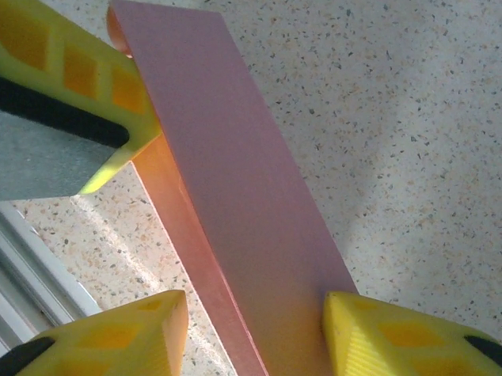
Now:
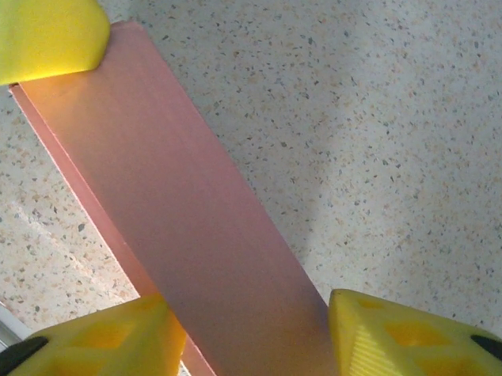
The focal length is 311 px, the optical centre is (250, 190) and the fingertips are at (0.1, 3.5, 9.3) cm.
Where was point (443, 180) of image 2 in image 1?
[473, 163]
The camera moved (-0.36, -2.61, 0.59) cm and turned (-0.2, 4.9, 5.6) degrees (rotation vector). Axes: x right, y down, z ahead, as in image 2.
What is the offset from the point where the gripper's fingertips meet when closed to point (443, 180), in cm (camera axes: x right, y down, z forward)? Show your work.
In image 1: (473, 163)
Lens distortion: small
Without the rotation = (473, 163) rotated by (0.2, -4.9, -5.6) degrees = (432, 144)
Disparity in y = 144 − 180 = -36 px
Pixels from centre = 144 − 190 = -46 px
Depth = (focal length × move down − pixels from centre × move ahead) / disparity = (311 × (-2.61) − (-46) × 0.59) / (-36) = (-811.71 − (-27.14)) / (-36) = -784.57 / (-36) = 21.8 cm
Right of the camera = (x − centre x) × depth / focal length = (443 − 250) × 21.8 / 311 = 13.5 cm
Down from the camera = (y − centre y) × depth / focal length = (180 − 190) × 21.8 / 311 = -0.7 cm
From the fingertips = (right, down, depth) − fingertips = (13.5, -0.7, 21.8) − (0.1, 3.5, 9.3) = (13.4, -4.2, 12.5) cm
Is that point where the fingertips would close? no
